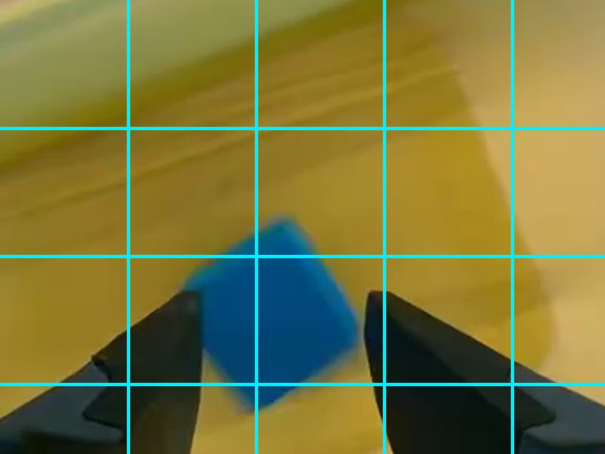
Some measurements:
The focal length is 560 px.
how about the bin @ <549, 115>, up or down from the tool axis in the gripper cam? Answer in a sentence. It's up.
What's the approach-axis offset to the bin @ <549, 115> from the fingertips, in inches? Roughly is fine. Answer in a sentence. The bin @ <549, 115> is 2 in ahead.
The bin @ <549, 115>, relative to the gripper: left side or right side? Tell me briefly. Hmm, right.
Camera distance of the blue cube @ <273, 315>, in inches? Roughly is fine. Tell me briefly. Roughly 4 in.
